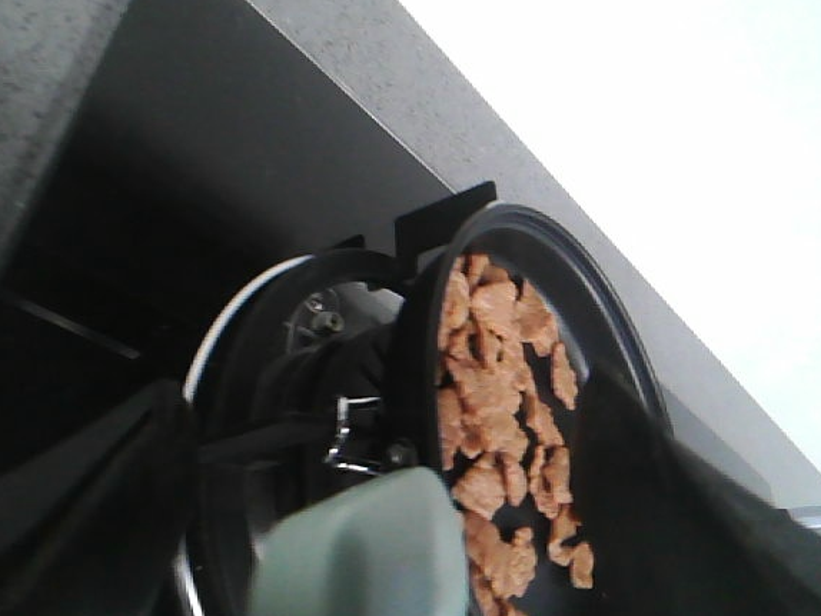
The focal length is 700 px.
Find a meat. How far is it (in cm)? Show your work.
Pixel: (564, 375)
Edge pixels: (560, 342), (566, 407)
Span in the image = √((566 - 560)² + (407 - 342)²) = 65 px
Real span ≈ 2.5 cm
Distance = focal length · real span / span in the image = 700 · 2.5 / 65 = 26.9 cm
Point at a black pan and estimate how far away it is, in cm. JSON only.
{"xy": [522, 239], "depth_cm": 24.9}
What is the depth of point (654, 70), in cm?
42.4
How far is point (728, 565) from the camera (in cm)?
7.3
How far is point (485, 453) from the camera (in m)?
0.210
